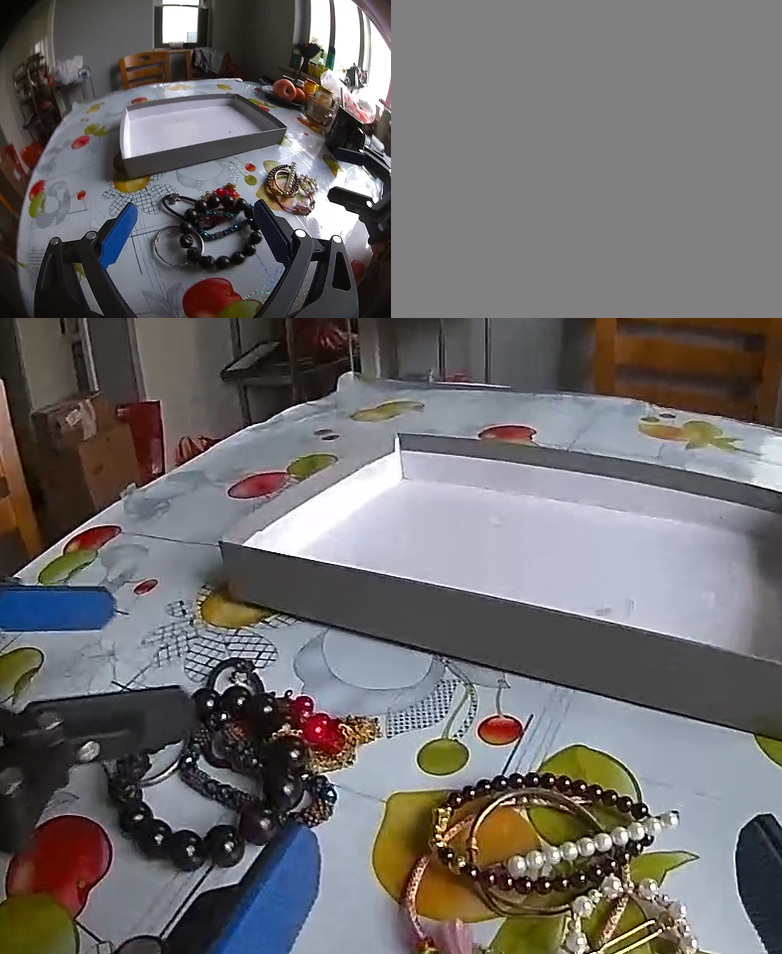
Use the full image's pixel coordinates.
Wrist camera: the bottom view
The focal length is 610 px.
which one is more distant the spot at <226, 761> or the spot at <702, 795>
The spot at <226, 761>.
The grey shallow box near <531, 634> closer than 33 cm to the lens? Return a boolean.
True
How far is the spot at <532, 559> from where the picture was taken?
~34.3 cm.
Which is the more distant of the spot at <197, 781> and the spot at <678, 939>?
The spot at <197, 781>.
